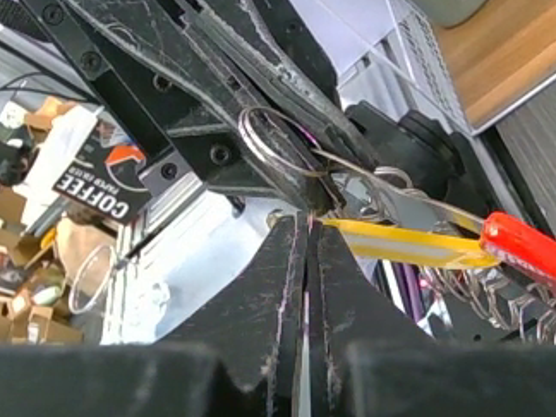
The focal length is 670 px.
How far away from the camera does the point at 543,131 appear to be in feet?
1.670

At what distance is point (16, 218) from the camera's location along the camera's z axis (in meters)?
3.904

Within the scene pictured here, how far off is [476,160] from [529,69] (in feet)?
0.283

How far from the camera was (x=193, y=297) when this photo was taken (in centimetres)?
80.5

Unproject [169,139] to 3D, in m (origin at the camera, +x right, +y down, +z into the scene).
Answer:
(-0.035, -0.023, 0.221)

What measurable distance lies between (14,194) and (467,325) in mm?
3721

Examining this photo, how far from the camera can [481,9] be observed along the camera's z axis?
615 millimetres

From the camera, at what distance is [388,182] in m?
0.159

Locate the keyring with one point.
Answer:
(275, 138)

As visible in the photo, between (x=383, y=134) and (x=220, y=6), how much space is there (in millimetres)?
244

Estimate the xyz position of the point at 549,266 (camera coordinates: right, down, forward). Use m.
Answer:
(0.050, 0.011, 0.121)

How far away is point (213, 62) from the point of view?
0.175 meters

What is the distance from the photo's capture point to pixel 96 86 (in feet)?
0.713

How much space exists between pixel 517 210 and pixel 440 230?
0.373 m

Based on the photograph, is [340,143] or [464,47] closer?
[340,143]

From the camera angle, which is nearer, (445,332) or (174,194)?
(445,332)

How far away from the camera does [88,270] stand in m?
3.001

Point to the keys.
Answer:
(416,242)

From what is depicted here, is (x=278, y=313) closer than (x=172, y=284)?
Yes
